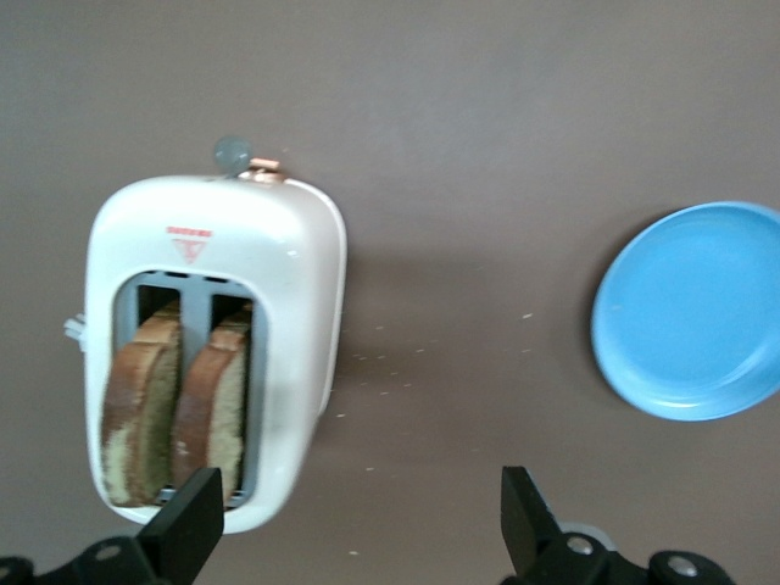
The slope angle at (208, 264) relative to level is 4°.
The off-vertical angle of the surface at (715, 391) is 63°.
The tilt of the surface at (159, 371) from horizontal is 89°.
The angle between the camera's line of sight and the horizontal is 77°.
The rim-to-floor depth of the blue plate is 1.6 centimeters.
